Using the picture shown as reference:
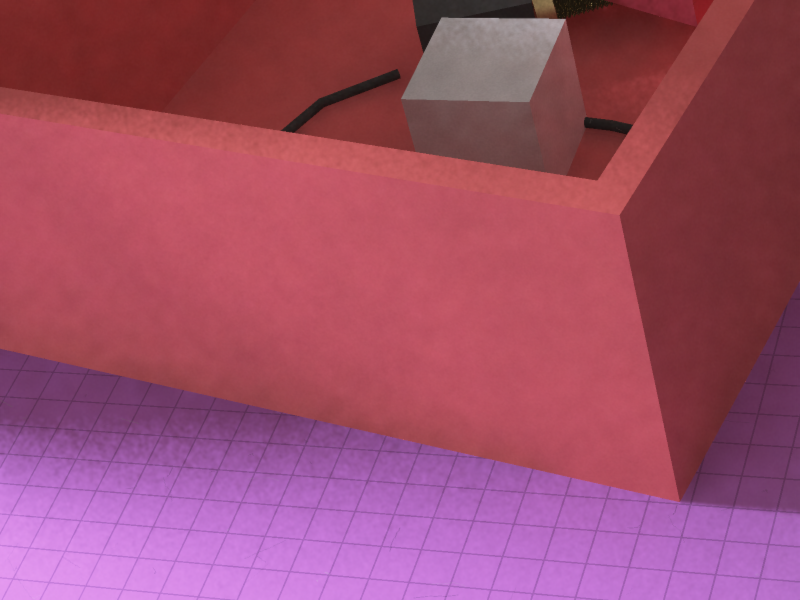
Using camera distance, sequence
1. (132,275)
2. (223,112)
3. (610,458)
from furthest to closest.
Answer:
(223,112) > (132,275) > (610,458)

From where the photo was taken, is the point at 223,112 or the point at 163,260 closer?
the point at 163,260

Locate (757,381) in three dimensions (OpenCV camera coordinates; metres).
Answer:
(0.118, 0.027, 0.769)

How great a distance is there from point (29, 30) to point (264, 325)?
6.75 inches

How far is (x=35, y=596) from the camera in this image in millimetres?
769

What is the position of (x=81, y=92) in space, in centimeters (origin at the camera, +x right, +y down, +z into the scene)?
(-12.3, -8.0, 90.6)

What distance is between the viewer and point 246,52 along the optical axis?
0.97 metres

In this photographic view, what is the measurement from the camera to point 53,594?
2.520ft

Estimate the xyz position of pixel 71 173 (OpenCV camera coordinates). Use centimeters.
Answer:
(-10.8, -4.2, 77.1)

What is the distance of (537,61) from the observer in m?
0.84

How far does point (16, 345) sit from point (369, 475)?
0.532 ft

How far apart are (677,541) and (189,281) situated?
185mm

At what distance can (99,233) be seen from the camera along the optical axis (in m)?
0.79

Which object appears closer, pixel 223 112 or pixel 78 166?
pixel 78 166

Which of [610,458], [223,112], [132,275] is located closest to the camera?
[610,458]

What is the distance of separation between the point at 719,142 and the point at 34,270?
9.95 inches

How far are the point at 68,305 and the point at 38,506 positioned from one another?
0.07m

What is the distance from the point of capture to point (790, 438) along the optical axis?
29.39 inches

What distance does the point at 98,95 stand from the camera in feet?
3.00

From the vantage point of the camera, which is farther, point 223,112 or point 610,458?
point 223,112

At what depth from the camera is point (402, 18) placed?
96.5 centimetres

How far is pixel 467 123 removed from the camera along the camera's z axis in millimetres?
838

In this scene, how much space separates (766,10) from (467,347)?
141 mm
